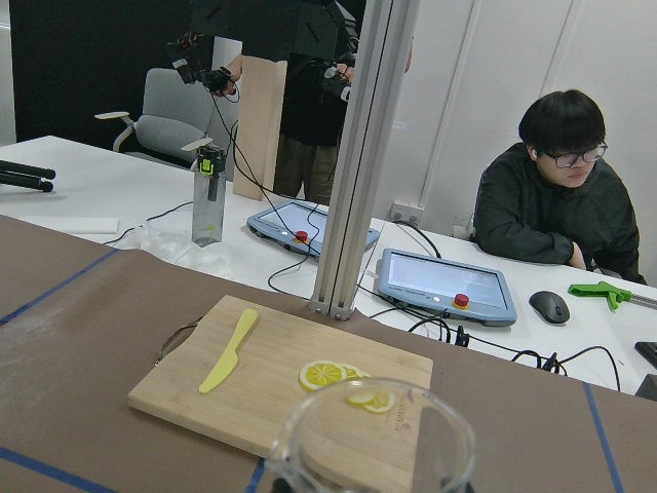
> How far is the surface at [590, 213] from me, looking through this camera?
53.6 inches
> Verify: the surface at [536, 356] has smaller depth from the camera than the surface at [550, 339]. (Y/N)
Y
> how far away is the surface at [38, 364] from the camera in this shot
22.7 inches
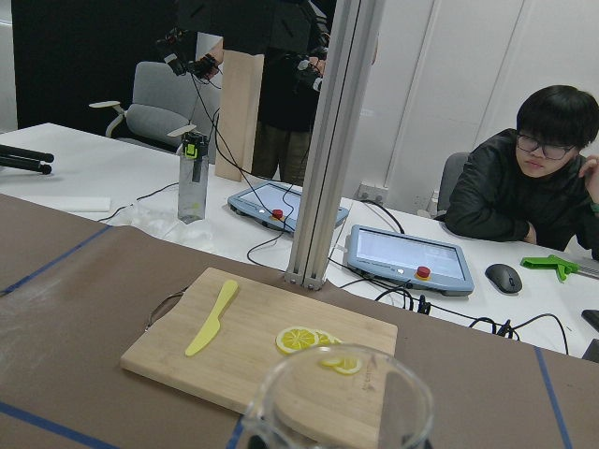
> How far is the surface at [562, 18] from me, looking through this camera?
83.3 inches
> Verify: the surface at [122, 246] has smaller depth from the camera than the surface at [35, 412]. (Y/N)
N
> how far away is the surface at [361, 218] from the camera in this shot
51.8 inches
